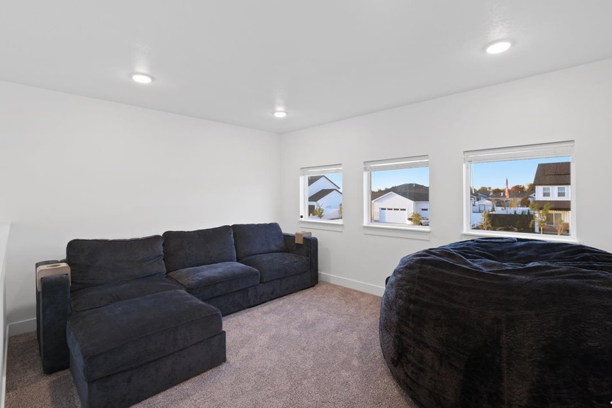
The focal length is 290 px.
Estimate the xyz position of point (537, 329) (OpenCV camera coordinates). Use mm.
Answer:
(1118, 605, 1434)

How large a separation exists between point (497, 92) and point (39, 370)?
477 cm

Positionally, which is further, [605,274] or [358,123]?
[358,123]

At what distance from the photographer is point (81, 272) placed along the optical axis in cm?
273

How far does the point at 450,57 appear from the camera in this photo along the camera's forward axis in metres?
2.37

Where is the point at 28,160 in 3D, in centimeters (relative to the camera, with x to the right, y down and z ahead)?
(-281, -44, 288)

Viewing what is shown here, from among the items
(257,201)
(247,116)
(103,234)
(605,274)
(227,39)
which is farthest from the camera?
(257,201)

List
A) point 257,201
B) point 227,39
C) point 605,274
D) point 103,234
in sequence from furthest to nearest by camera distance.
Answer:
1. point 257,201
2. point 103,234
3. point 227,39
4. point 605,274

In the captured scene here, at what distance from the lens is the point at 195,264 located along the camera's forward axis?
11.7ft

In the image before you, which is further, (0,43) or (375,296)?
(375,296)

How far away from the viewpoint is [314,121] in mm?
4421

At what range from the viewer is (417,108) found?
11.7 ft

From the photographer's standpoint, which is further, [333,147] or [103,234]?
[333,147]

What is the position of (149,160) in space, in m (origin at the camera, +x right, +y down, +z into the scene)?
(-2.03, -0.57, 3.72)

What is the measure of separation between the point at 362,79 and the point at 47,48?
261cm

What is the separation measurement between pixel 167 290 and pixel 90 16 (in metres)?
2.18

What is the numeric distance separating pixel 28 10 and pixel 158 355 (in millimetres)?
2332

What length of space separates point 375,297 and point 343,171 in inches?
71.5

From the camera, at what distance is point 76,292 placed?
2.64 metres

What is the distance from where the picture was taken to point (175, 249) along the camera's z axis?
3491 millimetres

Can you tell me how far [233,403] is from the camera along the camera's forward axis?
1917 mm

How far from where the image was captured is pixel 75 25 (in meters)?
1.87

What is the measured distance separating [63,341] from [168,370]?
36.4 inches
